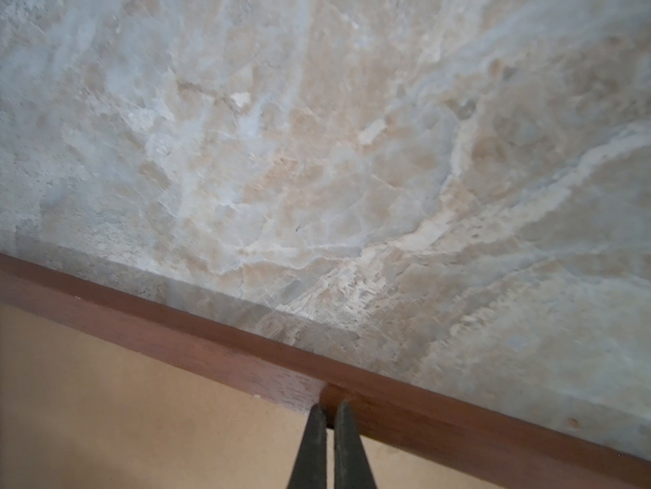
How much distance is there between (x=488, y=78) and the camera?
0.294 feet

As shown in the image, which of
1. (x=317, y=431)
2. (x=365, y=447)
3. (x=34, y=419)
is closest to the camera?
(x=317, y=431)

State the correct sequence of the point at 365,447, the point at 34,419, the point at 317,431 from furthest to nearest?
the point at 34,419 > the point at 365,447 > the point at 317,431

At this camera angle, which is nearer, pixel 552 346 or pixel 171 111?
pixel 552 346

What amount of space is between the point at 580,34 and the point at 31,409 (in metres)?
0.289

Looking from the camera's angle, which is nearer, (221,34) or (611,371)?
(611,371)

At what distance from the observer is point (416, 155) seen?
9.7cm

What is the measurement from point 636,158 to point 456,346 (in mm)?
76

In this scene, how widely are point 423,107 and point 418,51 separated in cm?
1.7

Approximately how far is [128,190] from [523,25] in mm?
163

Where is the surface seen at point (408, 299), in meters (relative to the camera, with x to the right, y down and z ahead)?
(0.031, 0.019, 0.099)

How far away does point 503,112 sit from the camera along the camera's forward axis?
0.089 meters

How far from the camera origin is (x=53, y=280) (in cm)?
13.5

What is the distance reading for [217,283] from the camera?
12.0 cm

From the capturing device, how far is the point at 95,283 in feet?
0.452

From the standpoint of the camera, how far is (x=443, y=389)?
0.097 meters

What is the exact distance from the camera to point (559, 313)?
87 mm

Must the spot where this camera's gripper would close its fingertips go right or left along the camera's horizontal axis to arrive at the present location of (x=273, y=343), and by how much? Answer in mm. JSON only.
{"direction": "left", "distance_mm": 23}

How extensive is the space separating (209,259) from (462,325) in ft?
0.343

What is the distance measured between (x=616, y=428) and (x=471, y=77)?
11.8 centimetres

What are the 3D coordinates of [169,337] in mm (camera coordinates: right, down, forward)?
(-63, 35, 111)

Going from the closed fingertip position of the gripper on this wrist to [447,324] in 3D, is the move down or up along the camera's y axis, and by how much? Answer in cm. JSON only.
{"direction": "up", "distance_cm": 2.9}

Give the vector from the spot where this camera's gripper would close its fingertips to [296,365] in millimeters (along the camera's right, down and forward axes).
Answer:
(-13, -14, 9)

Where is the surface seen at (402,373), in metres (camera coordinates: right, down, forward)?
(0.030, 0.046, 0.101)

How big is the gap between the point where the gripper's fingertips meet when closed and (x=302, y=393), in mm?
13

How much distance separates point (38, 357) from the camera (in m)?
0.148

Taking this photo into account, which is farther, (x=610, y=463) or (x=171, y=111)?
(x=171, y=111)
